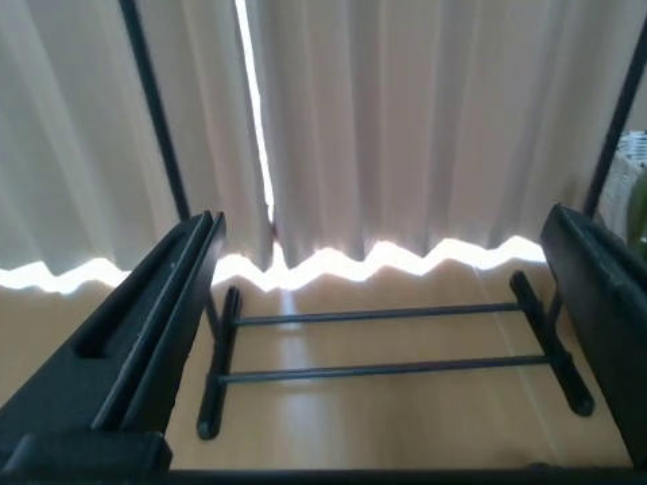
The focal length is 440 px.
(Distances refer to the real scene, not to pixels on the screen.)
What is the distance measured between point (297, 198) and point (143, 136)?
0.393m

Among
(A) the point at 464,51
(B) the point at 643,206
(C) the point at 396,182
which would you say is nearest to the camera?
(B) the point at 643,206

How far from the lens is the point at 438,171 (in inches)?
43.24

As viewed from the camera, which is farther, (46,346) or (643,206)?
(46,346)

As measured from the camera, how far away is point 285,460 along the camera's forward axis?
0.810 metres

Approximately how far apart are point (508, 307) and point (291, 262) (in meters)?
0.565

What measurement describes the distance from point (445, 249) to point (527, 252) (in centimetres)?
22.5

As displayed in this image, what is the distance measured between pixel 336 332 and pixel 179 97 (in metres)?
0.638

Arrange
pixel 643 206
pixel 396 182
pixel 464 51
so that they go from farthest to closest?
1. pixel 396 182
2. pixel 464 51
3. pixel 643 206

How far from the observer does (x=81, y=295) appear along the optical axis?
3.724 feet

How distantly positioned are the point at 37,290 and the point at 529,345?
3.995ft

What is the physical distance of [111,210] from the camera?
46.39 inches

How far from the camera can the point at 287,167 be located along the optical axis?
1106mm

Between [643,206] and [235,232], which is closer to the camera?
[643,206]

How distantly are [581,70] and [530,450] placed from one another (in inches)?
31.52

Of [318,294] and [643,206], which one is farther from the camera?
[318,294]

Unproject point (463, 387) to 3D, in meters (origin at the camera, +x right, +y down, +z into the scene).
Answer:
(0.290, 0.300, 0.896)

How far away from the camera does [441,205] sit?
1157 mm

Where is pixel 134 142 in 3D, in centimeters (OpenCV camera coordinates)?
(-45.2, -24.2, 108.0)

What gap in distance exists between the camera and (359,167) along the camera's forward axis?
109.7 cm

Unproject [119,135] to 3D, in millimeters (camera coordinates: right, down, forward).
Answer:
(-479, -253, 1061)

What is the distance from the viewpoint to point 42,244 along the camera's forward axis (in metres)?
1.194

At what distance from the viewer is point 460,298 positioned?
3.525ft
